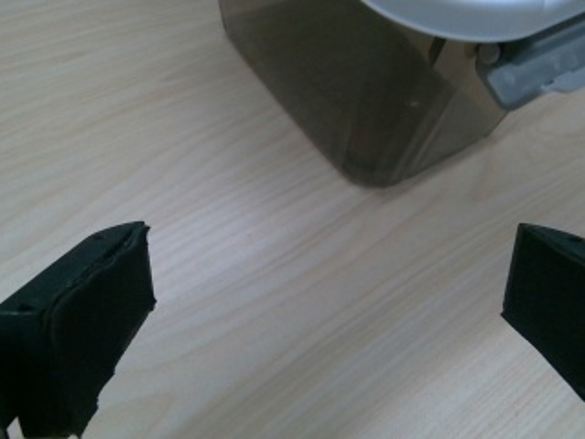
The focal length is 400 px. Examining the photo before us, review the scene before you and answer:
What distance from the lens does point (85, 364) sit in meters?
0.07

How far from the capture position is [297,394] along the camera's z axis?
183 mm

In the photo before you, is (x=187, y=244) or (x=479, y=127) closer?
(x=187, y=244)

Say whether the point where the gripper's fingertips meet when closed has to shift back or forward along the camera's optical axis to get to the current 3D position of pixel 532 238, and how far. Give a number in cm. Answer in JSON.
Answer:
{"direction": "back", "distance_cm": 2.7}

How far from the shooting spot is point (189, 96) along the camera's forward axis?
273mm

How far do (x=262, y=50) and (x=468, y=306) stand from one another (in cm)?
20.0

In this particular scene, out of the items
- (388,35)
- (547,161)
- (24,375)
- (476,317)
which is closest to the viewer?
(24,375)

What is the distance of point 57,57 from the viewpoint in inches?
11.22

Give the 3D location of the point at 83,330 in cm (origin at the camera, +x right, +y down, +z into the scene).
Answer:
(-3.6, 1.9, 6.8)

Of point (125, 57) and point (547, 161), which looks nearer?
point (547, 161)

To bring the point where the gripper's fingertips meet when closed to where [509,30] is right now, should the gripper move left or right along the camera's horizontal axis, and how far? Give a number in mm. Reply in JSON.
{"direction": "right", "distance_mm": 64}

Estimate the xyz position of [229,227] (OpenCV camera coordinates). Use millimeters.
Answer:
(-36, 5, 224)

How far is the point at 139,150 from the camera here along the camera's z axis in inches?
9.73

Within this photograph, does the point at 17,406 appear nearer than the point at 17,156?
Yes

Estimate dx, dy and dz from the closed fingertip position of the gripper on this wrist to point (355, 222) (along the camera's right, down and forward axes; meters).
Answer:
(0.027, 0.000, 0.119)

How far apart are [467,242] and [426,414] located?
0.10 m

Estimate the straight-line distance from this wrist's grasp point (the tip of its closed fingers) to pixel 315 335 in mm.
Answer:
102

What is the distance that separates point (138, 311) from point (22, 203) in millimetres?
184

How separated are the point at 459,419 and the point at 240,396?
0.10 m

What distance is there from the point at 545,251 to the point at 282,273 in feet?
0.47

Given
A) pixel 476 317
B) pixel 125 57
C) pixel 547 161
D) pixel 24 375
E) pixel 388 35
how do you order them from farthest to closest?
pixel 125 57, pixel 547 161, pixel 476 317, pixel 388 35, pixel 24 375

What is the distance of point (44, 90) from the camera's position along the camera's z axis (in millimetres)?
268

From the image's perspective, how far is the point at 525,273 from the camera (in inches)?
3.44

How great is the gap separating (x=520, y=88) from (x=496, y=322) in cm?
12.0

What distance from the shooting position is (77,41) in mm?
295

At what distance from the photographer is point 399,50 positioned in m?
0.16

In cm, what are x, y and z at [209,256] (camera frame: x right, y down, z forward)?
(-4.5, 2.0, 21.5)
